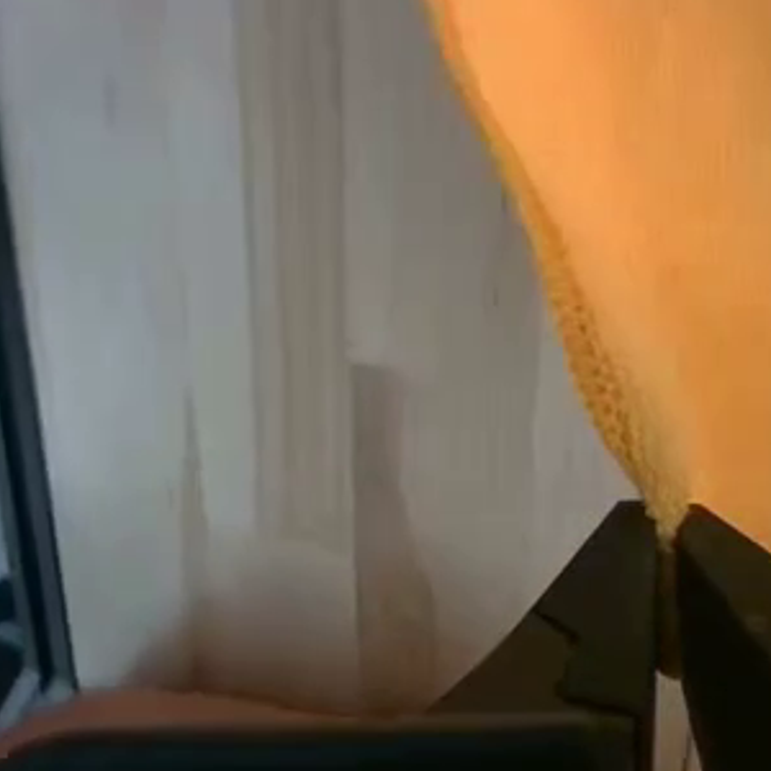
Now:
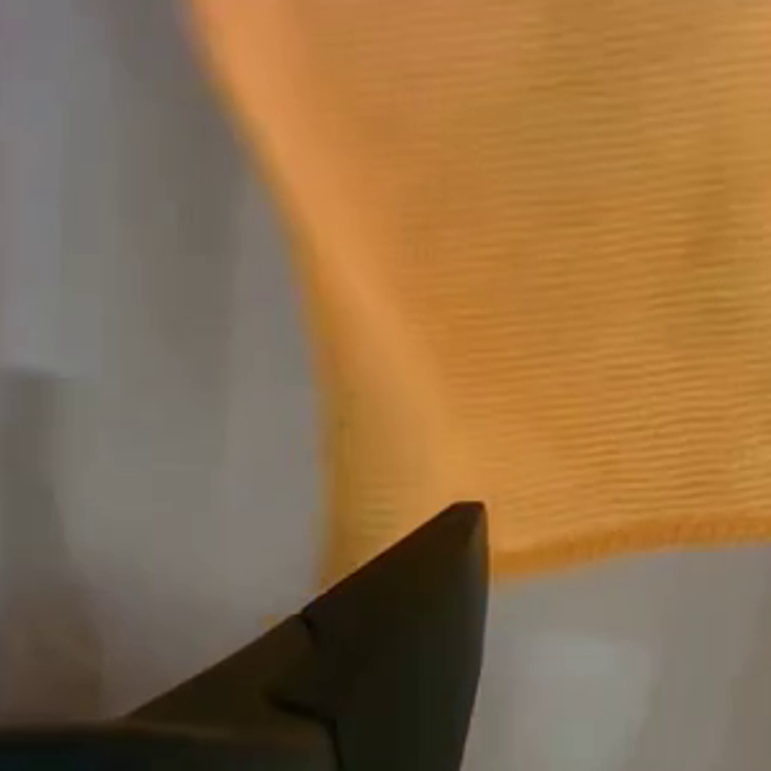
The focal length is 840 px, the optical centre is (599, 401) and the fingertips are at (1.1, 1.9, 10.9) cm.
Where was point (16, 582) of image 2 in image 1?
[370, 550]
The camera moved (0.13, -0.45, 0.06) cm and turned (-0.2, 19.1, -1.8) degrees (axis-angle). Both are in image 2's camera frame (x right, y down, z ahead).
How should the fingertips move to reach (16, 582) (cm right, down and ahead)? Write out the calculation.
Same point in image 1: (370, 550)
Lens distortion: small
Corrected for the turn = (370, 550) rotated by (0.2, -19.1, 1.8) degrees = (19, 559)
Parallax in y = 559 - 582 = -23 px
Pixels from centre = 559 - 401 = 158 px
Depth = (focal length * move down - pixels from centre * move ahead) / parallax = (840 * (-0.45) - 158 * 0.06) / (-23) = (-378 - 9.48) / (-23) = -387.48 / (-23) = 16.8 cm
Right of the camera ≈ -11.8 cm
Down from the camera ≈ 3.7 cm
Offset = (right, down, depth) - fingertips = (-11.8, 3.7, 16.8) - (1.1, 1.9, 10.9) = (-12.9, 1.8, 5.9) cm
Between the fingers? no
